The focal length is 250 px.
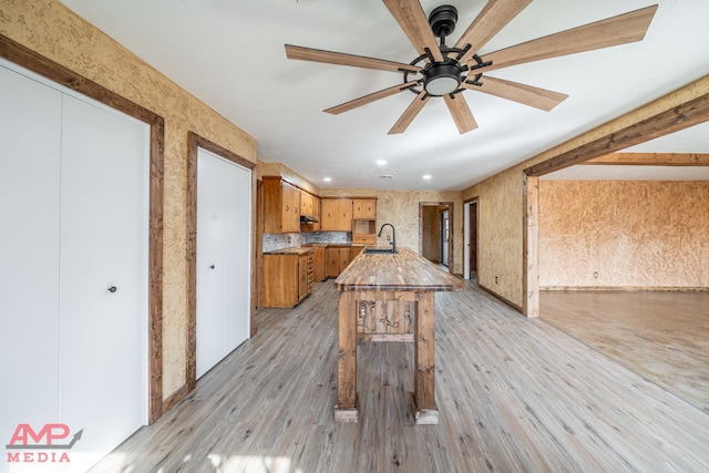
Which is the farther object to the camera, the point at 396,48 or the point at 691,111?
the point at 691,111

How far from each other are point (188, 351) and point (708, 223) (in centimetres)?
1019

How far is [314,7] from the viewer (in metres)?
1.28

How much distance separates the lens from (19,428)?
1.15 meters

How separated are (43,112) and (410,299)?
2213 mm

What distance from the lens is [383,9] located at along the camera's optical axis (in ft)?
4.19

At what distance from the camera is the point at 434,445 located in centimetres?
155

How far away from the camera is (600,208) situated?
576 cm

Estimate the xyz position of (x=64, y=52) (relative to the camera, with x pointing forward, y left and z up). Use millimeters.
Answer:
(1308, 1510, 959)

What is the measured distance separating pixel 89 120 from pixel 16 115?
31cm

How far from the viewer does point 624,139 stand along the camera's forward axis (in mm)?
2471

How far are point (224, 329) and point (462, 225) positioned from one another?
647 centimetres

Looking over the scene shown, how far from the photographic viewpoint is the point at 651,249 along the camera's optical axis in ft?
18.8

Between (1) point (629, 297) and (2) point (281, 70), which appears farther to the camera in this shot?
(1) point (629, 297)

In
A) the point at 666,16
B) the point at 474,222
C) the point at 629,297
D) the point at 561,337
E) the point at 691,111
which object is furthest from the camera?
the point at 474,222

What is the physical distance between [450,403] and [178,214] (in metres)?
2.60

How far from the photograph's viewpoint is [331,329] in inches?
135

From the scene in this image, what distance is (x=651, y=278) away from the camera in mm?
5742

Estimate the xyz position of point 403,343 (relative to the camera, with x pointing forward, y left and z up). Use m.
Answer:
(3.01, -0.59, -1.29)

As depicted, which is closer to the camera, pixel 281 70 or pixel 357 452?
pixel 357 452

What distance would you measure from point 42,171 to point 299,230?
3.93 meters

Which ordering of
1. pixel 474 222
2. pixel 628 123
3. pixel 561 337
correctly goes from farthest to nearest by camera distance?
pixel 474 222
pixel 561 337
pixel 628 123

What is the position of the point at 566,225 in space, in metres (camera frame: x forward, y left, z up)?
(5.80, -4.90, 0.26)
